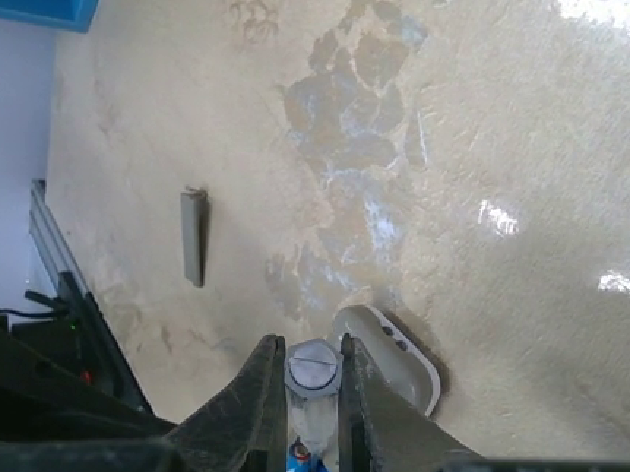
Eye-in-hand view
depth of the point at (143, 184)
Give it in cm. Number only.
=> 43.4
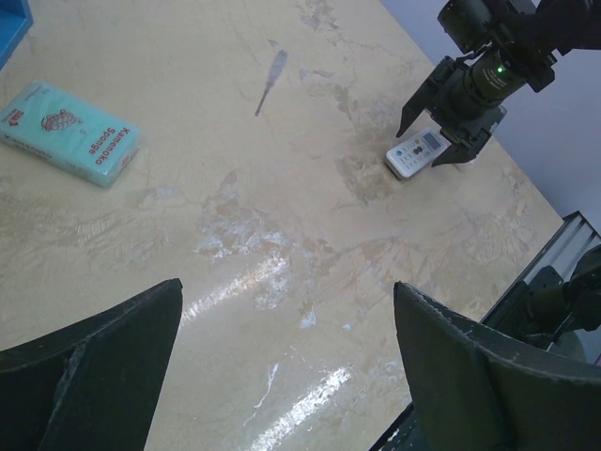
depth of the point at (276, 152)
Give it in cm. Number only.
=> 48.6
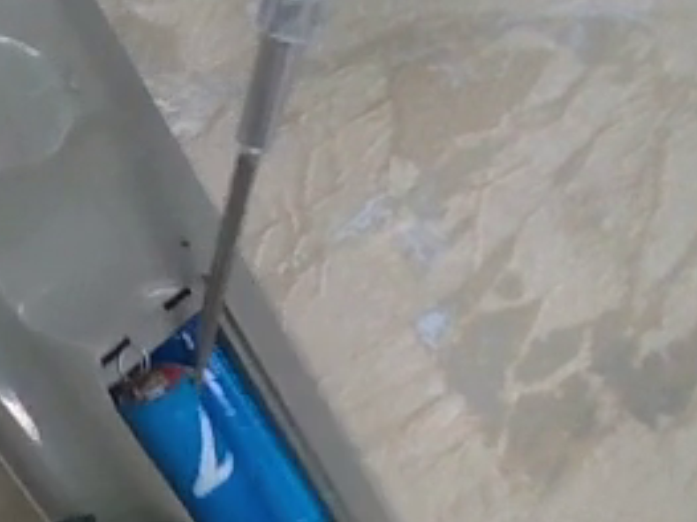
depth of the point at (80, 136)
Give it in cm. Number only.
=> 14.6
